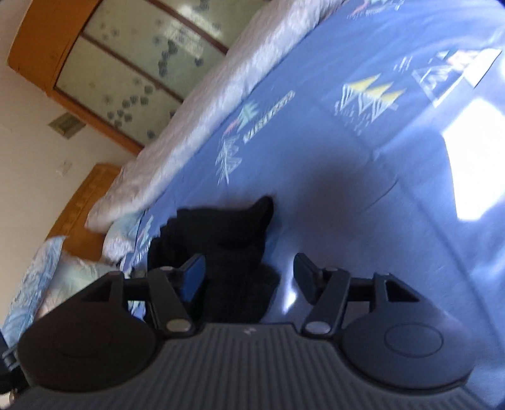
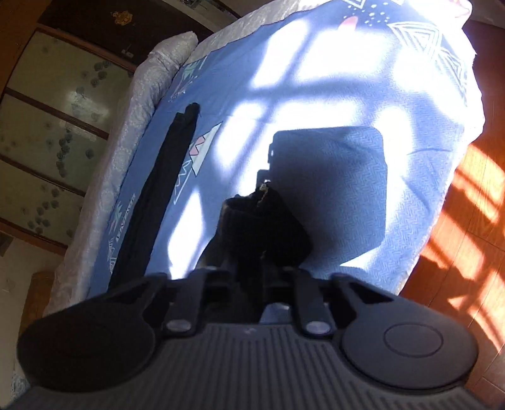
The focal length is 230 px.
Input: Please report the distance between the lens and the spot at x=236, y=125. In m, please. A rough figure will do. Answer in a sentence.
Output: That's 0.26 meters.
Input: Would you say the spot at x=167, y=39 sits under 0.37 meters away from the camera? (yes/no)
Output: No
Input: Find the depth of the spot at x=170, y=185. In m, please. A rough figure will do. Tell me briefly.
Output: 0.36 meters from the camera.
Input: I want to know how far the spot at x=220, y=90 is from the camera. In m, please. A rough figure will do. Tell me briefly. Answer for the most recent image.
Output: Close to 0.34 meters.
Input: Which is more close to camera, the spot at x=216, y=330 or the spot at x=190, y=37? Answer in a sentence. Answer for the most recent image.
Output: The spot at x=216, y=330 is closer to the camera.
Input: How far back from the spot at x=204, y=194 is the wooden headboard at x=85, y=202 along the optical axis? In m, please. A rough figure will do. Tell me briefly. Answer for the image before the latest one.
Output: Looks like 0.69 meters.
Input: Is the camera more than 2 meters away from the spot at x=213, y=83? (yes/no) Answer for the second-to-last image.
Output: No
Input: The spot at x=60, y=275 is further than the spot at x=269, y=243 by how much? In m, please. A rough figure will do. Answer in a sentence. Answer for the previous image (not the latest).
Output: I'd say 0.37 meters.
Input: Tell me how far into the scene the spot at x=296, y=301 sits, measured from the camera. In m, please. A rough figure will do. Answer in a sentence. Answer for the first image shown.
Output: The depth is 0.19 meters.
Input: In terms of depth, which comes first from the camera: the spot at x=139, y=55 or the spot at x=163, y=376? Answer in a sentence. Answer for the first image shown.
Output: The spot at x=163, y=376 is in front.
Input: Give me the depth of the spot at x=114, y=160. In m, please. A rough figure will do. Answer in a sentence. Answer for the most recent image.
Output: It's about 0.74 meters away.
